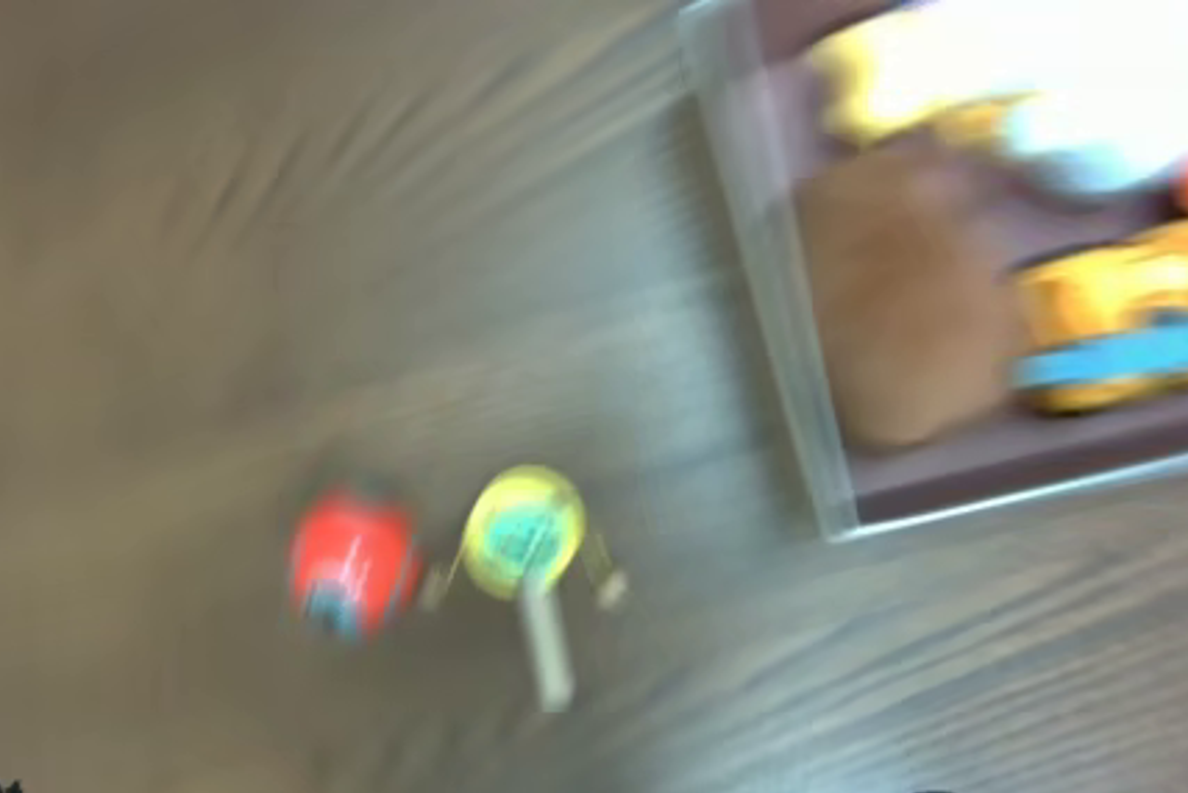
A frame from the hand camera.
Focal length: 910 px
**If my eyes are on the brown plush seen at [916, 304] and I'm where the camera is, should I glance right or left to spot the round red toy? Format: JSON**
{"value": "left"}

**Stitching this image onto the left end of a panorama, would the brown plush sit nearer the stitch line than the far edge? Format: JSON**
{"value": "yes"}

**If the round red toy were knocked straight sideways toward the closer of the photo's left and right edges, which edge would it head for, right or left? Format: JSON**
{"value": "left"}

